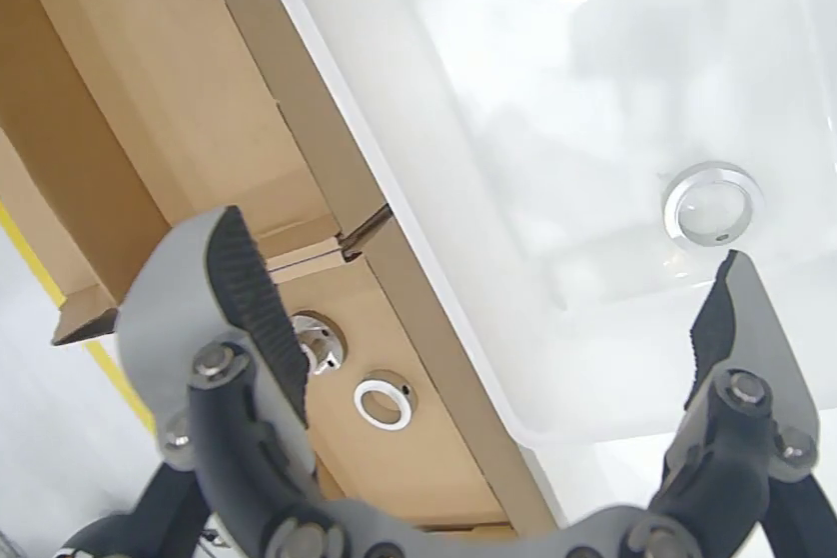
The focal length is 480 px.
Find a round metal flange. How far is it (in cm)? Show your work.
Position in the image: (714, 199)
Opposite edges: (668, 236), (748, 176)
Apparent size = √((748 - 668)² + (236 - 176)²) = 100 px
True size ≈ 4.9 cm
Distance from the camera = focal length · true size / apparent size = 480 · 4.9 / 100 = 23.5 cm
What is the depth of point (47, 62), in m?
0.32
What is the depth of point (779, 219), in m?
0.25
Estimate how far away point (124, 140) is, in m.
0.35
